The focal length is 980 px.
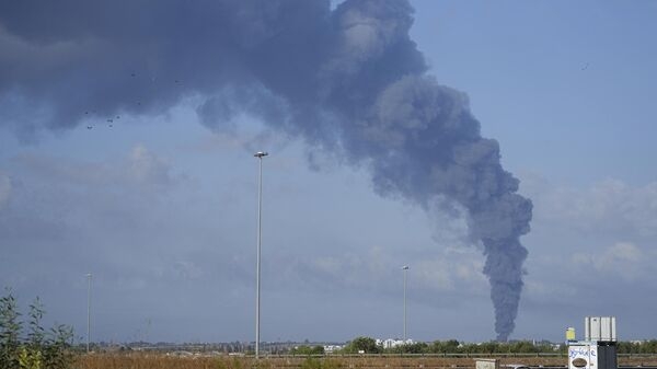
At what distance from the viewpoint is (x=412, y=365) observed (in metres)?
70.8

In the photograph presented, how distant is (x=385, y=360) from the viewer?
76.1 metres

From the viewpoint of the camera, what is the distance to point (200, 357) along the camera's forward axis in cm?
3725

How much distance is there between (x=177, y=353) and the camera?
128ft

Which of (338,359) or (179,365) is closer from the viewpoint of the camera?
(338,359)

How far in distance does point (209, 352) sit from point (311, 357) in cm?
1649

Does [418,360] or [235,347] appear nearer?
[235,347]

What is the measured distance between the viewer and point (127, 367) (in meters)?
33.0

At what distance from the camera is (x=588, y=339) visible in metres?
37.3

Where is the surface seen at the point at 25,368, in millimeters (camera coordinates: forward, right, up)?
(18578, -5714, -3472)

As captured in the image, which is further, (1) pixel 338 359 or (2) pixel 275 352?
(2) pixel 275 352

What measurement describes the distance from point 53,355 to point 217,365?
10.2 metres

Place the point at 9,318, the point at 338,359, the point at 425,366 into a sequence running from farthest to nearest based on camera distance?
the point at 425,366, the point at 338,359, the point at 9,318

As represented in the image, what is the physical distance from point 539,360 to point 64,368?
6457 centimetres

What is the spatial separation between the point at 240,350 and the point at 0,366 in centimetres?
2824

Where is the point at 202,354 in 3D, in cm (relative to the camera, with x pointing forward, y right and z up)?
(3903, -501, -673)

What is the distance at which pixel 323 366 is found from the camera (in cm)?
2411

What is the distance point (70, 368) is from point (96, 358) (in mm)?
10951

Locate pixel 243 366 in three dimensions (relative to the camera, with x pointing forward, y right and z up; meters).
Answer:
(29.45, -2.54, -5.44)

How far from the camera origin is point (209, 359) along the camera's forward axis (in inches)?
1431

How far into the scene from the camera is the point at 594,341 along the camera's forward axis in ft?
121

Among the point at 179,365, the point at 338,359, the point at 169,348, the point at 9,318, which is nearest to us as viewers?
the point at 9,318

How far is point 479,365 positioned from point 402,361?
1432 inches
